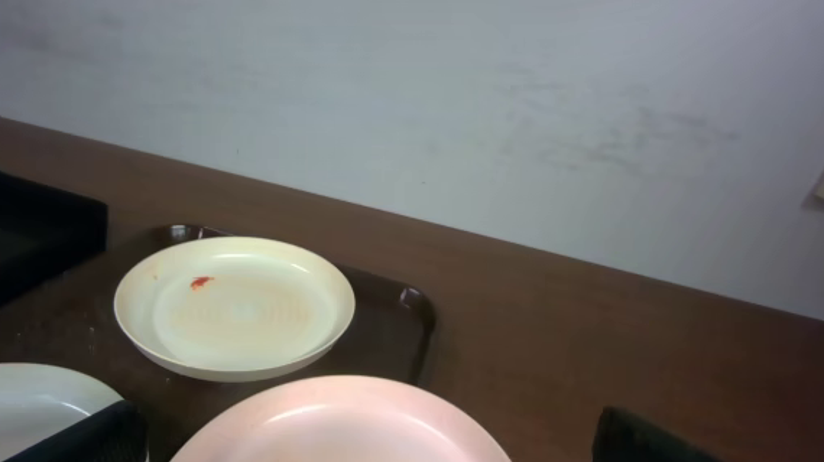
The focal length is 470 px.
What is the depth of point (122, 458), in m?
0.09
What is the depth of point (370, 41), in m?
0.56
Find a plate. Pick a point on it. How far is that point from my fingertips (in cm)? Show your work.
Where the fingertips would meet: at (366, 427), depth ≈ 9.5 cm
Plate: at (357, 446), depth ≈ 28.9 cm
Ahead = object depth - fingertip depth = 28.9 - 9.5 = 19.4 cm
Right of the fingertips ≈ -0.6 cm
Down from the fingertips ≈ 8.4 cm
Total distance = sqrt(ahead^2 + right^2 + down^2) = sqrt(19.4^2 + (-0.6)^2 + 8.4^2) = 21.1 cm
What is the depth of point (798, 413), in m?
0.40
